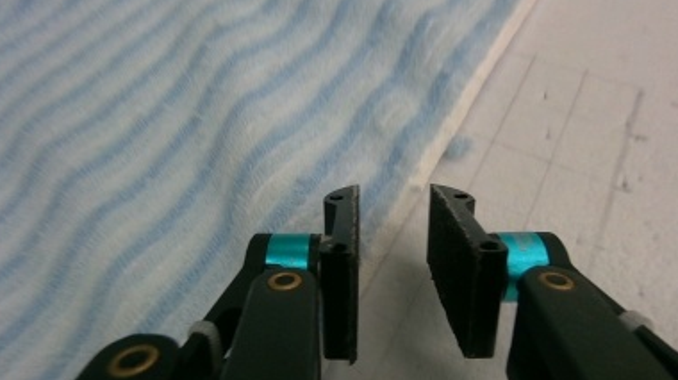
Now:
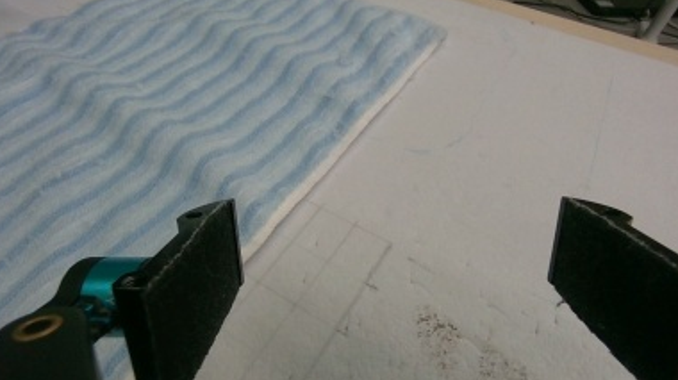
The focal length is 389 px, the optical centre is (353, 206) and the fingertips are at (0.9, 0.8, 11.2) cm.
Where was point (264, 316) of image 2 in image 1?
[517, 176]
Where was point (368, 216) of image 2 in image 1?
[599, 63]
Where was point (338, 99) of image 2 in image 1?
out of view
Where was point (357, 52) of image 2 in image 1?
out of view
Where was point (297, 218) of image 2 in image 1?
[508, 71]
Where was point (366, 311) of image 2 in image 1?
[643, 164]
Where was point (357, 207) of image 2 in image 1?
[581, 55]
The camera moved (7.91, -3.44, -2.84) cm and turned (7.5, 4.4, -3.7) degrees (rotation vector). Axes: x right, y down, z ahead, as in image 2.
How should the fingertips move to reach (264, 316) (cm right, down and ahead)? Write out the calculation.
Match in image 1: (517, 176)
Lens distortion: small
Corrected for the turn = (517, 176) rotated by (-7.5, -4.4, 3.7) degrees = (483, 237)
Disparity in x = 483 - 264 = 219 px
Pixels from centre = 483 - 353 = 130 px
Depth = (focal length · move right - pixels from centre · move ahead) / disparity = (389 · 7.91 - 130 · (-2.84)) / 219 = (3076.99 - (-369.2)) / 219 = 3446.19 / 219 = 15.7 cm
Right of the camera = (x - centre x) · depth / focal length = (264 - 353) · 15.7 / 389 = -3.6 cm
Down from the camera = (y - centre y) · depth / focal length = (316 - 206) · 15.7 / 389 = 4.4 cm
Offset = (right, down, depth) - fingertips = (-3.6, 4.4, 15.7) - (0.9, 0.8, 11.2) = (-4.5, 3.6, 4.5) cm
Would closing now pinch that exact spot? no
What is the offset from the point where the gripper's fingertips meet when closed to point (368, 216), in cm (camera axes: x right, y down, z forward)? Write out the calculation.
Match in image 1: (599, 63)
Lens distortion: small
Corrected for the turn = (599, 63) rotated by (-7.5, -4.4, 3.7) degrees = (558, 137)
Disparity in x = 558 - 368 = 190 px
Pixels from centre = 558 - 353 = 205 px
Depth = (focal length · move right - pixels from centre · move ahead) / disparity = (389 · 7.91 - 205 · (-2.84)) / 190 = (3076.99 - (-582.2)) / 190 = 3659.19 / 190 = 19.3 cm
Right of the camera = (x - centre x) · depth / focal length = (368 - 353) · 19.3 / 389 = 0.7 cm
Down from the camera = (y - centre y) · depth / focal length = (216 - 206) · 19.3 / 389 = 0.5 cm
Offset = (right, down, depth) - fingertips = (0.7, 0.5, 19.3) - (0.9, 0.8, 11.2) = (-0.2, -0.3, 8.1) cm
Would closing now pinch that exact spot? no
